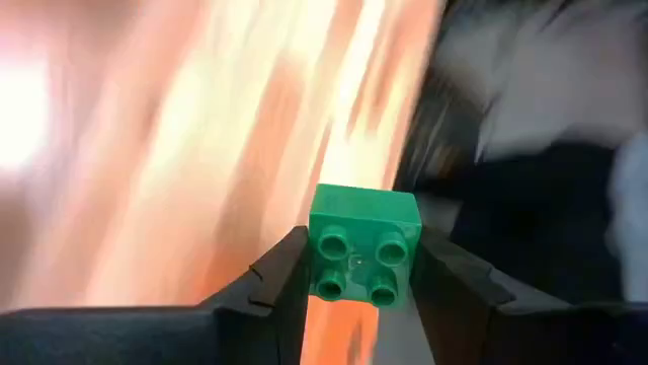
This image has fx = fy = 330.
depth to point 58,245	10.5in.
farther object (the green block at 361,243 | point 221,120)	Point 221,120.
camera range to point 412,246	3.7in.
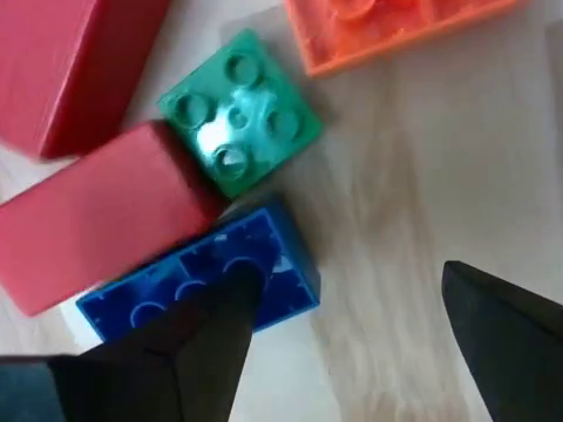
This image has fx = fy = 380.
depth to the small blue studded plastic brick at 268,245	4.0in.
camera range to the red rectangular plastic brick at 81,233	3.9in.
